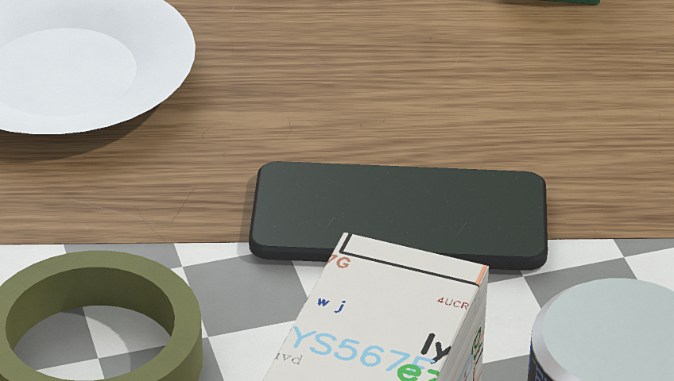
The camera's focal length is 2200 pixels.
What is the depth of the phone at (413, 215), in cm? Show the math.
True size: about 14.3 cm
Endpoints: (253, 209), (546, 221)
Size in the image = sqrt((546 - 253)^2 + (221 - 209)^2) = 293 px
Distance = focal length * true size / size in the image = 2200 * 14.3 / 293 = 107.4 cm
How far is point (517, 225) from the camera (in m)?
1.069
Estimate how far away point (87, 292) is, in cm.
102.9
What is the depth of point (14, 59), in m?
1.181
